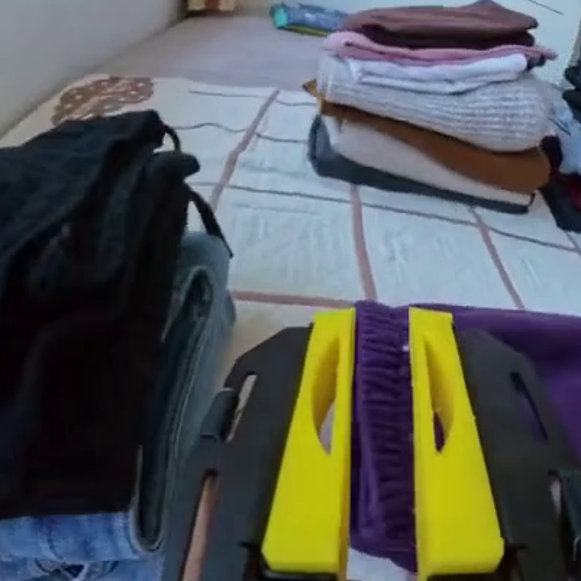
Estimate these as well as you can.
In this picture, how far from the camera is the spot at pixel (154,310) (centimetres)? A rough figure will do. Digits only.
23
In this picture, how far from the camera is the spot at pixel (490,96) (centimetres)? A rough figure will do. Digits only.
54
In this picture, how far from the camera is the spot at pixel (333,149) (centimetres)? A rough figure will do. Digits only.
64
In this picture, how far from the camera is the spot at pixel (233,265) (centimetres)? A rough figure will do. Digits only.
50
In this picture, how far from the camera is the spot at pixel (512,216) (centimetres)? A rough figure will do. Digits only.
67
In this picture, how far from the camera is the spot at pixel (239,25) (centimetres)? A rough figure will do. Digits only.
170
